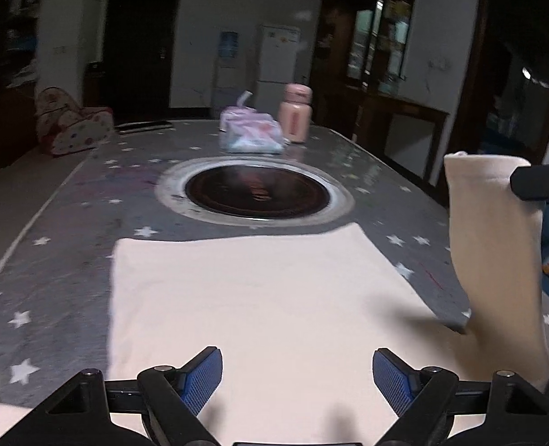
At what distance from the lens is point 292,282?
12.14 inches

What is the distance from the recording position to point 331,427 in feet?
0.57

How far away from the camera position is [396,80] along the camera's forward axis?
2.64 metres

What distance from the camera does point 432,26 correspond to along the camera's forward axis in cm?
227.9

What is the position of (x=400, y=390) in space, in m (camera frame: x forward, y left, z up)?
(0.095, -0.042, -0.055)

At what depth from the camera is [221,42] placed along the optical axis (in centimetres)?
422.5

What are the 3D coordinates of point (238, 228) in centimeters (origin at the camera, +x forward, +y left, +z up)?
(40.8, 4.4, -0.6)

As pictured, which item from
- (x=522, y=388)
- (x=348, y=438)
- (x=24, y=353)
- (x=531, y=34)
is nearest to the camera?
(x=522, y=388)

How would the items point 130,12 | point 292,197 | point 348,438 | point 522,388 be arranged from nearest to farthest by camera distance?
point 522,388 → point 348,438 → point 292,197 → point 130,12

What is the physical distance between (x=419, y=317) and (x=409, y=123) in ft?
9.45

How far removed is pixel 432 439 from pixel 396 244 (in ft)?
1.25

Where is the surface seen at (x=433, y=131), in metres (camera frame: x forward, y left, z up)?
(2.414, -1.259, 0.782)

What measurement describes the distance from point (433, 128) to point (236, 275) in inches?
104.30

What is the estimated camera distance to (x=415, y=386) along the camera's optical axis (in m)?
0.09

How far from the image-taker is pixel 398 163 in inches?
116.43

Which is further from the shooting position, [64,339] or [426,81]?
[426,81]

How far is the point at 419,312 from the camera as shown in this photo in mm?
281

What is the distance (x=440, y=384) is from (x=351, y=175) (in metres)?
0.60

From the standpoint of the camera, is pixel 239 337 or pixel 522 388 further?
pixel 239 337

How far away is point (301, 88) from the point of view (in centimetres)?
79.2

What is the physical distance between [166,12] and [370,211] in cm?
479.6

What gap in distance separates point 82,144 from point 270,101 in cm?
249.8

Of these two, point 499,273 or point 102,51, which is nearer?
point 499,273
